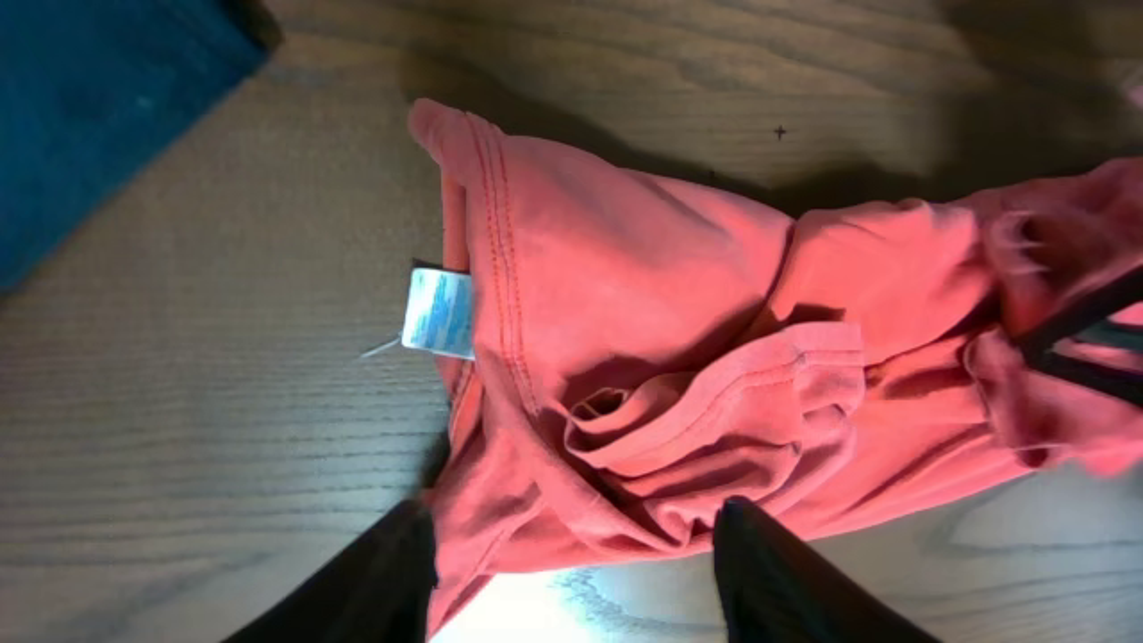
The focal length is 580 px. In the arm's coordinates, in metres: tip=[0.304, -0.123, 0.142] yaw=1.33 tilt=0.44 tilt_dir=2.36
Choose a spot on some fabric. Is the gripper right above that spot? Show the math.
Fabric: at (120, 65)
Going straight down, the gripper lands at: (488, 372)
Error right in the image ≈ -0.110 m
Error up in the image ≈ 0.102 m
Image right, in the arm's axes = (cos(yaw), sin(yaw)) = (cos(1.33), sin(1.33)) = (0.238, 0.971)
Image up, in the arm's axes = (-sin(yaw), cos(yaw)) = (-0.971, 0.238)
Move = error right * image right + error up * image up = -0.110 * (0.238, 0.971) + 0.102 * (-0.971, 0.238) = (-0.125, -0.083) m
New position = tip + move = (0.304, -0.123) + (-0.125, -0.083) = (0.179, -0.206) m
Length of the move = sqrt((-0.125)^2 + (-0.083)^2) = 0.150 m
Lined up (within 0.02 m)? 0.150 >= 0.02, so no
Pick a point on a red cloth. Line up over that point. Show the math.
Red cloth: at (692, 300)
Going straight down, the gripper lands at: (488, 372)
Error right in the image ≈ 0.073 m
Error up in the image ≈ 0.031 m
Image right, in the arm's axes = (cos(yaw), sin(yaw)) = (cos(1.33), sin(1.33)) = (0.238, 0.971)
Image up, in the arm's axes = (-sin(yaw), cos(yaw)) = (-0.971, 0.238)
Move = error right * image right + error up * image up = 0.073 * (0.238, 0.971) + 0.031 * (-0.971, 0.238) = (-0.013, 0.078) m
New position = tip + move = (0.304, -0.123) + (-0.013, 0.078) = (0.291, -0.045) m
Length of the move = sqrt((-0.013)^2 + 0.078^2) = 0.079 m
Already lined up (within 0.02 m)? 0.079 >= 0.02, so no
